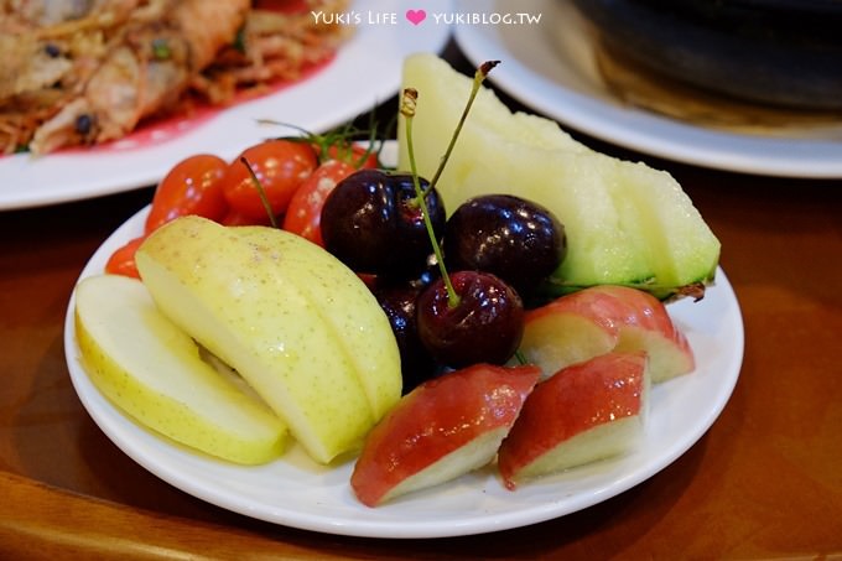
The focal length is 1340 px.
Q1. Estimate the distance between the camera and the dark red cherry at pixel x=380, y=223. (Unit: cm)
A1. 32.4 cm.

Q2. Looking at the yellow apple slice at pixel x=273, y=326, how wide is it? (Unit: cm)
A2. 3.4 cm.

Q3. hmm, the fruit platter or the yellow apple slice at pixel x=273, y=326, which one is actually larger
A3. The fruit platter.

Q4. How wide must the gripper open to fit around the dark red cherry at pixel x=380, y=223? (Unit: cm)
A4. 3.0 cm.

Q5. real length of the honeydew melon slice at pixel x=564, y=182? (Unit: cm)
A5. 9.4 cm.

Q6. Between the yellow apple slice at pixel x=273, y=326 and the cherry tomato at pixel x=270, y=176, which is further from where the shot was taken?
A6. The cherry tomato.

